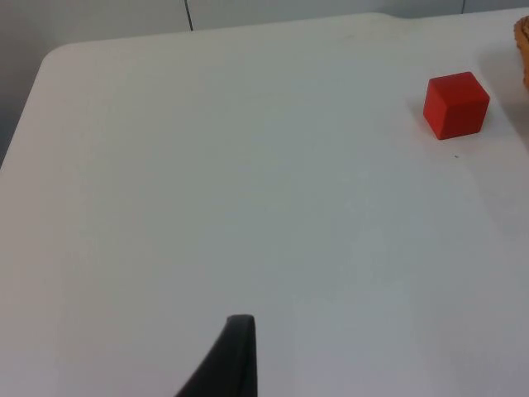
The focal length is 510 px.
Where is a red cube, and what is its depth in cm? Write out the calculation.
Location: (455, 104)
Opposite edges: (423, 111), (489, 99)
Apparent size = sqrt((489 - 423)**2 + (111 - 99)**2) = 67 px
Physical size ~ 7.1 cm
Distance = focal length * physical size / apparent size = 510 * 7.1 / 67 = 54.0 cm
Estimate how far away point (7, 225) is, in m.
0.528
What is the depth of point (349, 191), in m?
0.524
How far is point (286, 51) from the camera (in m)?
0.698
